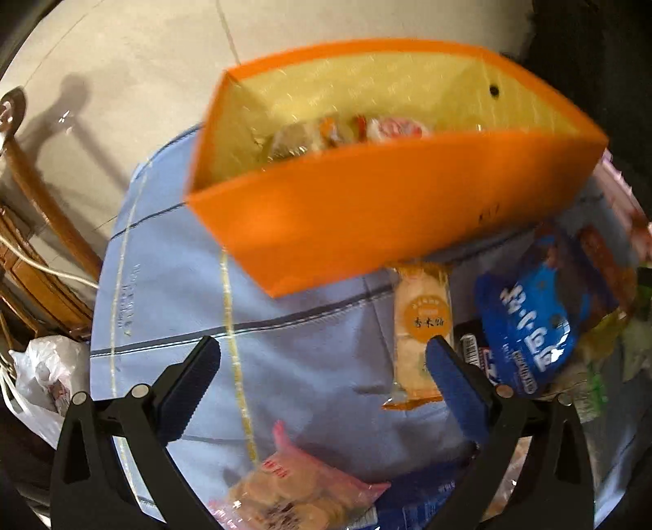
Question: How far does the pale rice cracker pack lie from the point of view of this shot, in cm? Just the number.
Answer: 13.9

Question: For this image, determine the depth of the light blue cloth at (285, 338). [cm] Just the number.
Answer: 16.8

Question: So how far away from us is the point at (189, 285) in this picture, in cm? Just the number.
Answer: 19.9

Question: What depth would a depth sensor at the camera report for the point at (213, 268), in cm? Just the number.
Answer: 20.2

